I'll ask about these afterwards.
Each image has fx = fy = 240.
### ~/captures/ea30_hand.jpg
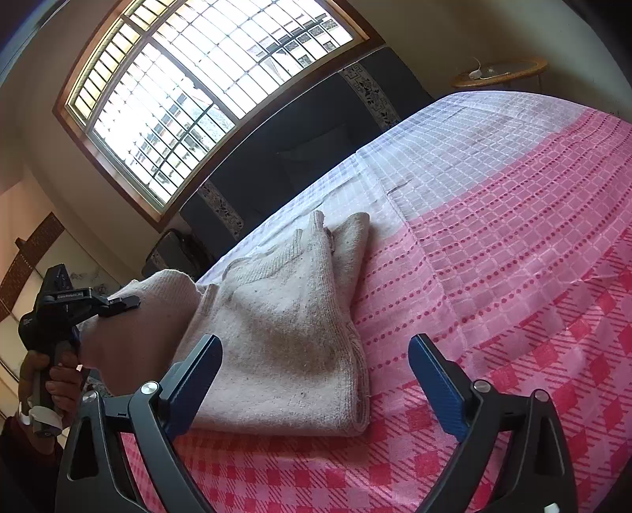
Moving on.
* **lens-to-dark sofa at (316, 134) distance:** 1063 millimeters
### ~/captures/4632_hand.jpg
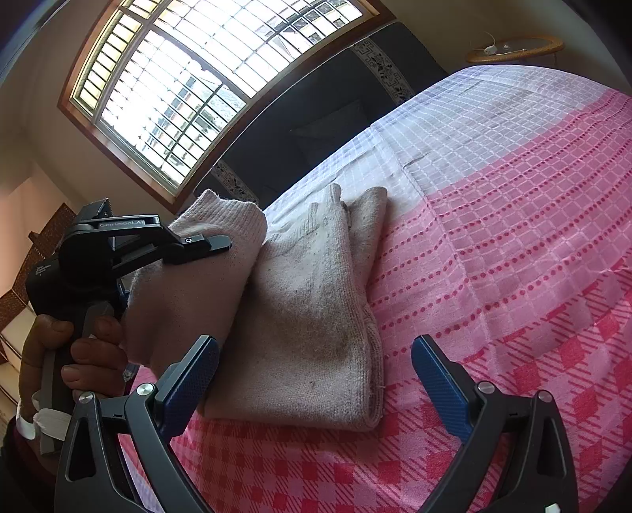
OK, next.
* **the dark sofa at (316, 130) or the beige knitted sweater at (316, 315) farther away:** the dark sofa
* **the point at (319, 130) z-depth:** 989 millimeters
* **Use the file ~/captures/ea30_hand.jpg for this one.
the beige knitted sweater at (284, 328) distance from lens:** 185 millimeters
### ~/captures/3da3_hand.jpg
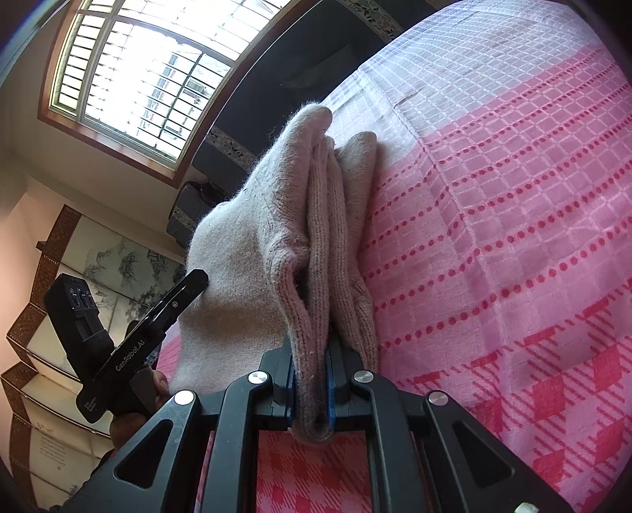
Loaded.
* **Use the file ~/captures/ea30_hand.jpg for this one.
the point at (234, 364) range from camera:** 210 millimeters
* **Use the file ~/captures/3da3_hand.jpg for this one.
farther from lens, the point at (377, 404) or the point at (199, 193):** the point at (199, 193)
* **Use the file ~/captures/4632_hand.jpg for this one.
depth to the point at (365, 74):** 844 millimeters
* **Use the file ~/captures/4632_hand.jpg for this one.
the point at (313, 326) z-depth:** 158 millimeters
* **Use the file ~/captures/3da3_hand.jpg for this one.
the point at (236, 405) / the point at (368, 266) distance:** 100 millimeters
